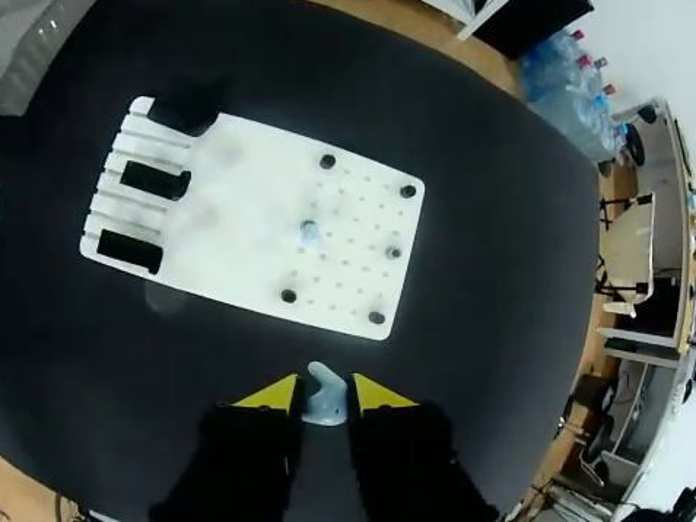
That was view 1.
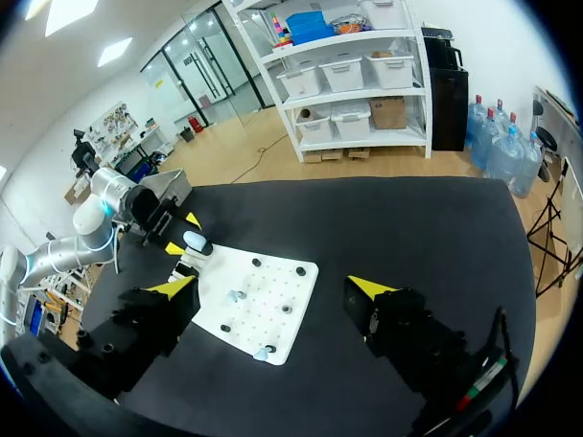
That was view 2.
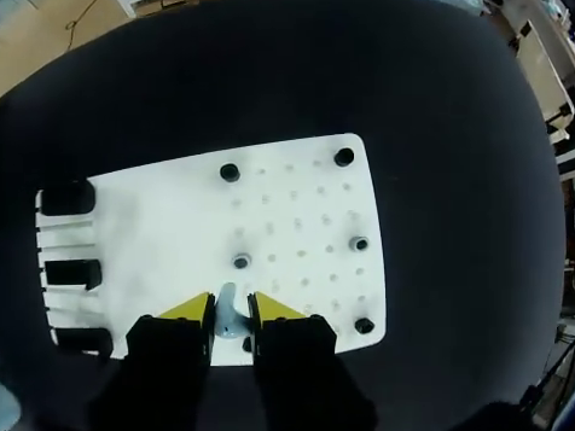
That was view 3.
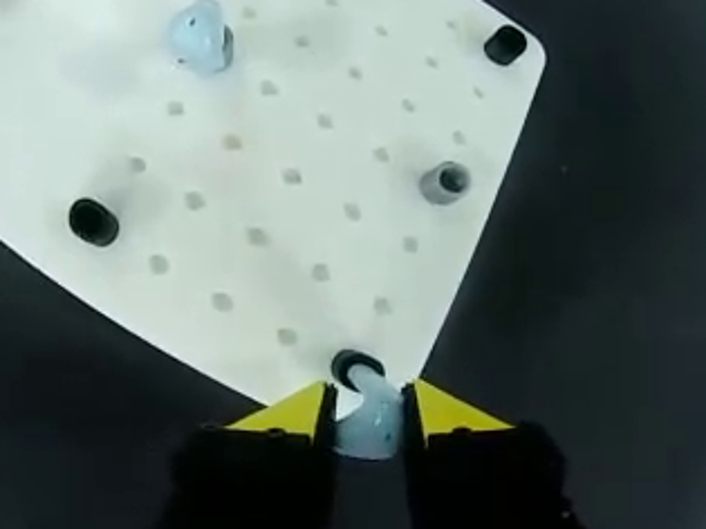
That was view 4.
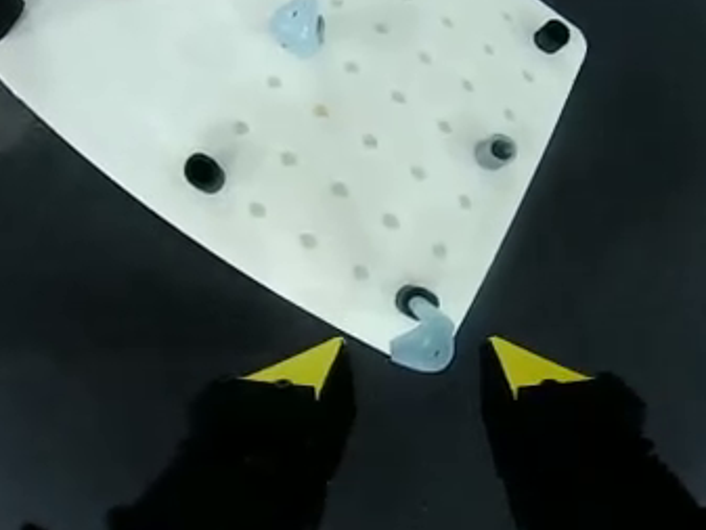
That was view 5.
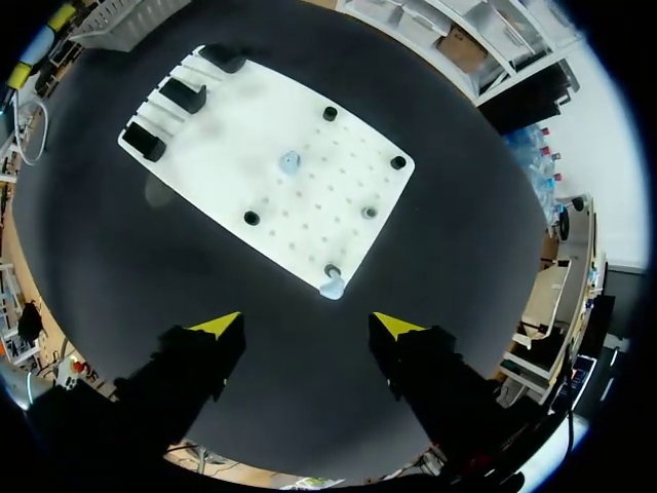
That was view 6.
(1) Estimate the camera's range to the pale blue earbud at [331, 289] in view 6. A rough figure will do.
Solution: Around 16 centimeters.
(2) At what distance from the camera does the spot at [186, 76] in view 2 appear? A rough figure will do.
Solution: Around 314 centimeters.
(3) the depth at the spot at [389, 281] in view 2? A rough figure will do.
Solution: Around 24 centimeters.
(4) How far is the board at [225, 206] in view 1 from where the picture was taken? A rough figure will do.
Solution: Around 24 centimeters.
